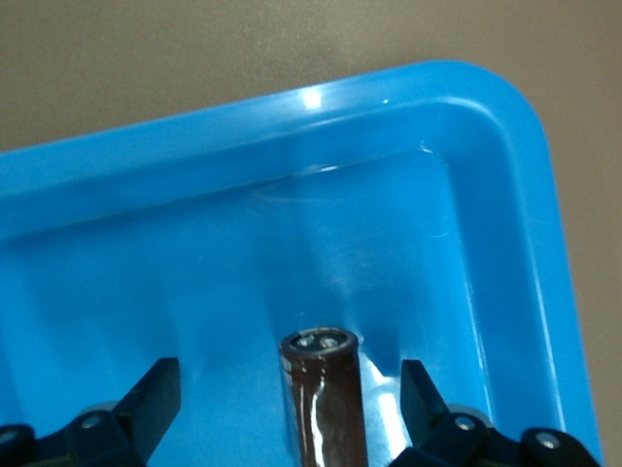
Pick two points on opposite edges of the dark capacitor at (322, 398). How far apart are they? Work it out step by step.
Physical size: about 2.5 cm
Edge pixels: (293, 401), (361, 395)
Size in the image = sqrt((361 - 293)^2 + (401 - 395)^2) = 68 px
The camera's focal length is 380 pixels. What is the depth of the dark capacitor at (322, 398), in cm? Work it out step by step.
Depth = focal length * physical size / size in the image = 380 * 2.5 / 68 = 14.0 cm
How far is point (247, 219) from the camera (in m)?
0.151
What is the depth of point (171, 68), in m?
0.149
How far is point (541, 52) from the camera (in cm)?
15.5
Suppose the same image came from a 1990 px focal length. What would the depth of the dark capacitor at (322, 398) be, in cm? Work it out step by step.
Depth = focal length * physical size / size in the image = 1990 * 2.5 / 68 = 73.2 cm
